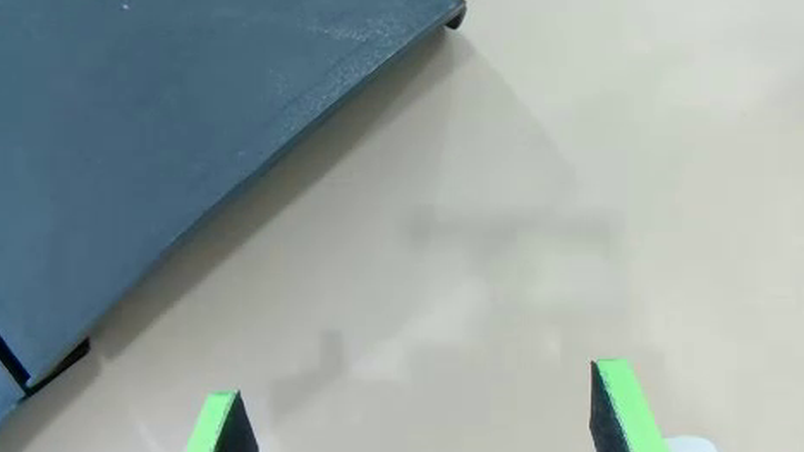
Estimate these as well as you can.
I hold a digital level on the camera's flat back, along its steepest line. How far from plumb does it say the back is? About 79 deg
